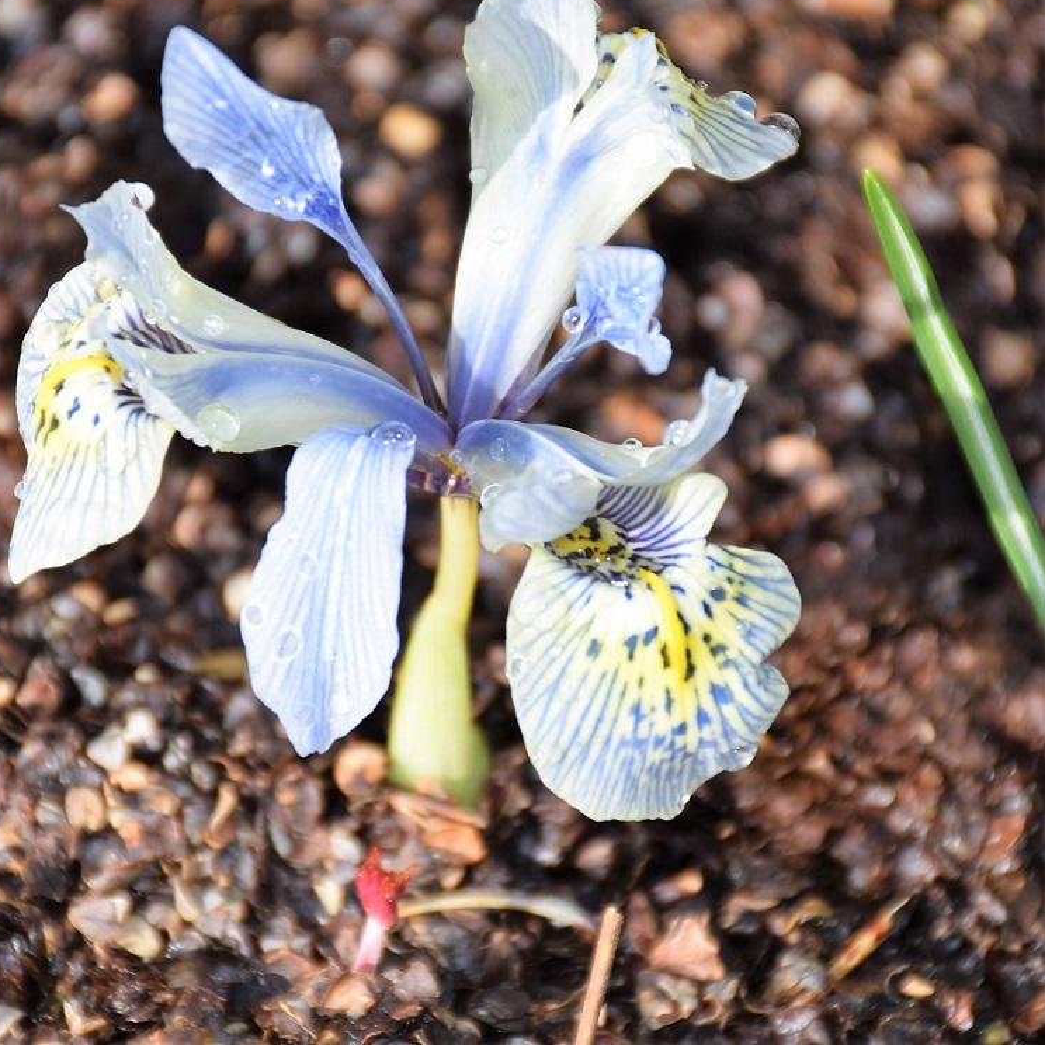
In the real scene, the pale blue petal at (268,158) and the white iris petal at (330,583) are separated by 4.3cm, point to point.
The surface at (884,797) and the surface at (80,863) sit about 8.6cm from each other.
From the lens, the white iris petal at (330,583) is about 16.5cm away.
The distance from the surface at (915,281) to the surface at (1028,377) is 4.9cm.
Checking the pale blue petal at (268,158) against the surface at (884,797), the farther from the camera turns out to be the surface at (884,797).
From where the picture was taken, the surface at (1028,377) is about 23.9cm away.
